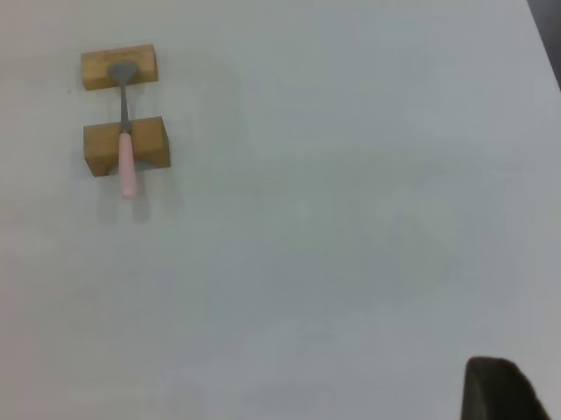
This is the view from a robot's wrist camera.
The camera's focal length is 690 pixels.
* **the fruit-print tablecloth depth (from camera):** No fruit-print tablecloth in this image
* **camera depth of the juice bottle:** Not in the image
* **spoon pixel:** (126, 153)
